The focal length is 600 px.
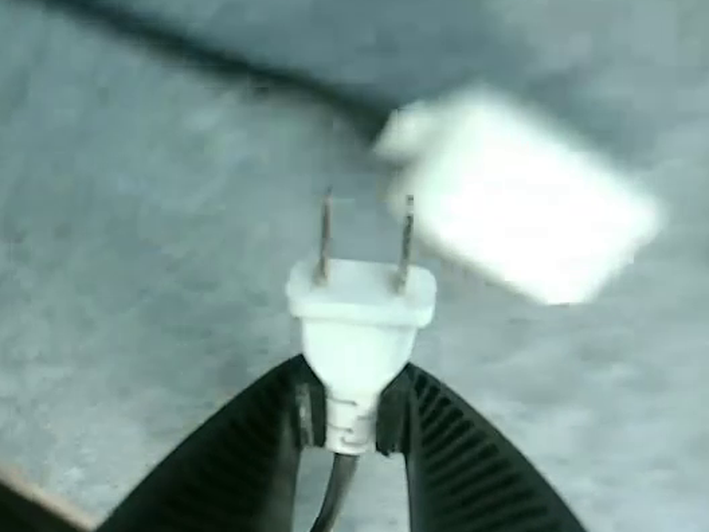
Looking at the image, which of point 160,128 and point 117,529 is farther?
point 160,128

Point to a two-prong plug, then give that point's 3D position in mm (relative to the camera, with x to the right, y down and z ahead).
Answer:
[357,315], at (1, 8, 102)

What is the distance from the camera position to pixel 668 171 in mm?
131

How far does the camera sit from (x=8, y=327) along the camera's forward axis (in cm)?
17.1

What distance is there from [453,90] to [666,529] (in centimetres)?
15.8

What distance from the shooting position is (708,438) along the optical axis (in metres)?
0.169

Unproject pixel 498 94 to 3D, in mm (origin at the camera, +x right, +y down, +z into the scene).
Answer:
(30, -36, 126)

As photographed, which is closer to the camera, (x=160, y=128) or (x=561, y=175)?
(x=561, y=175)

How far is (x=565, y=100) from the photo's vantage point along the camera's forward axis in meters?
0.125

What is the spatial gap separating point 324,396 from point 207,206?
58 mm

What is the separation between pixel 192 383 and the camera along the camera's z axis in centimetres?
17.6

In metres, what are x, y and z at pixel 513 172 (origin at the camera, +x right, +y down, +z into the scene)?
(0.031, -0.018, 0.116)

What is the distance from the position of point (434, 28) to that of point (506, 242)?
0.149ft

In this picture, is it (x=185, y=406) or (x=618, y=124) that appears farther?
(x=185, y=406)

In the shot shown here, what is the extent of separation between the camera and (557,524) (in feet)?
0.268

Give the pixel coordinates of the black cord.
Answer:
(336, 495)

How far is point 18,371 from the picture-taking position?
0.588 ft

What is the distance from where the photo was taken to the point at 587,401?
166mm

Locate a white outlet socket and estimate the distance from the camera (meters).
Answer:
(525, 200), 0.118 meters
